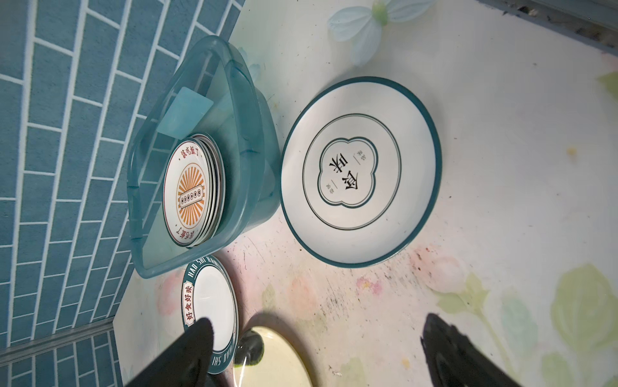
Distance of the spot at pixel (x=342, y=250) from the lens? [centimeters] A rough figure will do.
Approx. 24 cm.

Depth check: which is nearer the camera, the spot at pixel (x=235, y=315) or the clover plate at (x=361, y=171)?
The clover plate at (x=361, y=171).

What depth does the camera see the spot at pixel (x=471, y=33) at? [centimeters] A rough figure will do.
Approx. 18 cm.

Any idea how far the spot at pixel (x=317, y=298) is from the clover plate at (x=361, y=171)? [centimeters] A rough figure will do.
Approx. 15 cm.

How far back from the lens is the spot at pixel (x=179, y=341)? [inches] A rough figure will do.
Approx. 3 in.

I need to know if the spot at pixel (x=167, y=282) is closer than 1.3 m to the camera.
Yes.

